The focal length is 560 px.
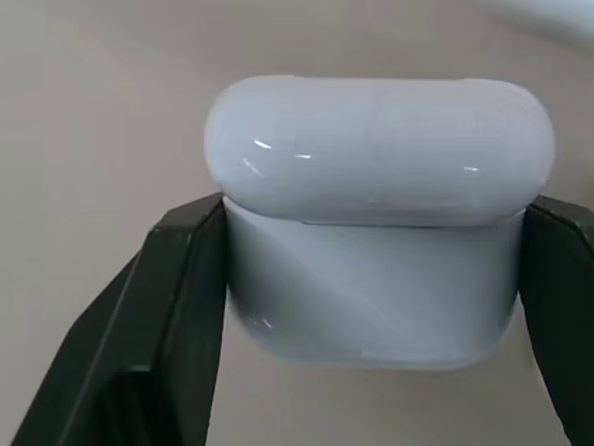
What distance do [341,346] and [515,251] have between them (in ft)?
0.10

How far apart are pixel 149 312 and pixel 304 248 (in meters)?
0.03

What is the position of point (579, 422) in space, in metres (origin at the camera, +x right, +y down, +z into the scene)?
(0.037, 0.026, 0.073)

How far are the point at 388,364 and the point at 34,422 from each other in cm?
5.2

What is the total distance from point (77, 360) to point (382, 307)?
44 millimetres

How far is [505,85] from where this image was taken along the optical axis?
80mm

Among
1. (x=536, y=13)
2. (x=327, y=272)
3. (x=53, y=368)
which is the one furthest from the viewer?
(x=536, y=13)

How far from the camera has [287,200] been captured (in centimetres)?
7.8

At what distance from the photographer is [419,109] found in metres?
0.07

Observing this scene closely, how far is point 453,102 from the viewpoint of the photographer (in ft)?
0.25

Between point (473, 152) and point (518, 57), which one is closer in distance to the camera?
point (473, 152)

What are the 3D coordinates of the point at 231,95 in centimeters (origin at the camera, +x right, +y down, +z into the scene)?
(-1.0, -1.8, 8.0)

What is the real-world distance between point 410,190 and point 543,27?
0.223 feet

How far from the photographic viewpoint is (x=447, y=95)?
77 mm

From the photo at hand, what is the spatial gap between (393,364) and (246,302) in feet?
0.08

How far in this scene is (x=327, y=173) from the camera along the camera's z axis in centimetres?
7.5

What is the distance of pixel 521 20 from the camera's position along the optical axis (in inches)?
4.57

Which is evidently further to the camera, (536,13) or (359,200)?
(536,13)

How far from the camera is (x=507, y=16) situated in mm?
116

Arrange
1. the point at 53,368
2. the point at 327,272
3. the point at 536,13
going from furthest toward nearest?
the point at 536,13 → the point at 327,272 → the point at 53,368

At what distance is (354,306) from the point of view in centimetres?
8.7

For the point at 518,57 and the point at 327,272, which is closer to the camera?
the point at 327,272

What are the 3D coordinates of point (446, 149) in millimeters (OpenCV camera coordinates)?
(20, -10, 73)
